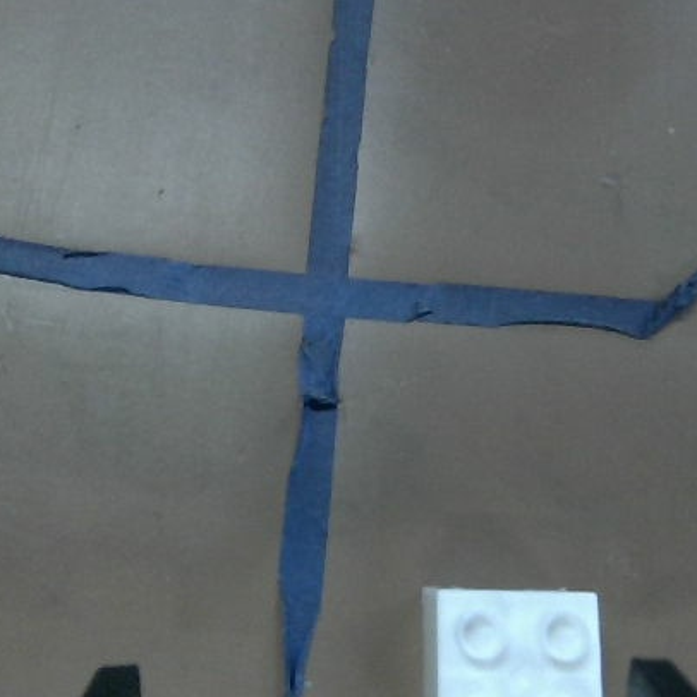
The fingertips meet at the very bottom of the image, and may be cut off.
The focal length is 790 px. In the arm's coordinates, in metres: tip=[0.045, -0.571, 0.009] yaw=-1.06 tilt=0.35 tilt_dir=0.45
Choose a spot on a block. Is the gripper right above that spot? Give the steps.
Block: pixel (514, 687)
Going straight down, the gripper lands at: (376, 681)
Offset right in the picture ≈ 0.025 m
Offset up in the picture ≈ 0.000 m
Picture right, in the arm's axes = (cos(yaw), sin(yaw)) = (cos(-1.06), sin(-1.06)) = (0.489, -0.872)
Picture up, in the arm's axes = (-sin(yaw), cos(yaw)) = (0.872, 0.489)
Move = offset right * picture right + offset up * picture up = 0.025 * (0.489, -0.872) + 0.000 * (0.872, 0.489) = (0.012, -0.022) m
Target = tip + move = (0.045, -0.571) + (0.012, -0.022) = (0.057, -0.593) m
Length of the move = sqrt(0.012^2 + (-0.022)^2) = 0.025 m
Lined up (within 0.02 m)? 0.025 >= 0.02, so no
